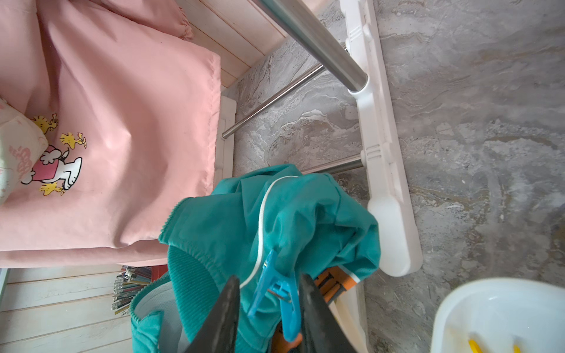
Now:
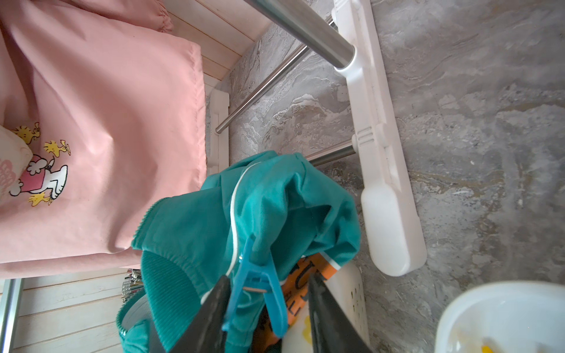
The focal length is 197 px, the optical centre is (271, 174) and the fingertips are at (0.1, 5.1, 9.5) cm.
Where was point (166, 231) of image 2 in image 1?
[191, 230]
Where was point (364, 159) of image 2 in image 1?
[371, 172]
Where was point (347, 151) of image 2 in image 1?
[354, 165]
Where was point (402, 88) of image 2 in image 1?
[404, 113]
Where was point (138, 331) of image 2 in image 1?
[152, 320]
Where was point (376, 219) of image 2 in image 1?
[381, 226]
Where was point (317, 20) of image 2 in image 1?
[337, 47]
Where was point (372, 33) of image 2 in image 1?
[381, 64]
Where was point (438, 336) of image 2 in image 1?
[434, 332]
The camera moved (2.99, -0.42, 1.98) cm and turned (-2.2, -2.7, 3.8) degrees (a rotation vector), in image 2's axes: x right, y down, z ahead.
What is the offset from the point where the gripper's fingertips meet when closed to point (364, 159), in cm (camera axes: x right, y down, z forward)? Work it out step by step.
Match in image 1: (371, 172)
Lens distortion: small
With the camera's turn undone = (371, 172) rotated by (2.2, 2.7, -3.8) degrees = (383, 157)
Parallax in x = 383 − 364 = 19 px
Pixels from centre = 383 − 271 = 112 px
Depth = (focal length × move right − pixels from centre × move ahead) ÷ parallax = (197 × 2.99 − 112 × 1.98) ÷ 19 = (589.03 − 221.76) ÷ 19 = 367.27 ÷ 19 = 19.3 cm
Right of the camera = (x − centre x) × depth ÷ focal length = (364 − 271) × 19.3 ÷ 197 = 9.1 cm
Down from the camera = (y − centre y) × depth ÷ focal length = (159 − 174) × 19.3 ÷ 197 = -1.5 cm
Offset = (right, down, depth) − fingertips = (9.1, -1.5, 19.3) − (0.1, 5.1, 9.5) = (9.0, -6.6, 9.8) cm
Between the fingers? no
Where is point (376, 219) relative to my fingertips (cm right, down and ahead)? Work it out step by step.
Match in image 1: (381, 226)
Lens distortion: small
With the camera's turn undone = (381, 226) rotated by (2.2, 2.7, -3.8) degrees = (396, 212)
Parallax in x = 396 − 376 = 20 px
Pixels from centre = 396 − 271 = 125 px
Depth = (focal length × move right − pixels from centre × move ahead) ÷ parallax = (197 × 2.99 − 125 × 1.98) ÷ 20 = (589.03 − 247.5) ÷ 20 = 341.53 ÷ 20 = 17.1 cm
Right of the camera ≈ 9.2 cm
Down from the camera ≈ 3.7 cm
Offset = (right, down, depth) − fingertips = (9.2, 3.7, 17.1) − (0.1, 5.1, 9.5) = (9.1, -1.4, 7.6) cm
Between the fingers? no
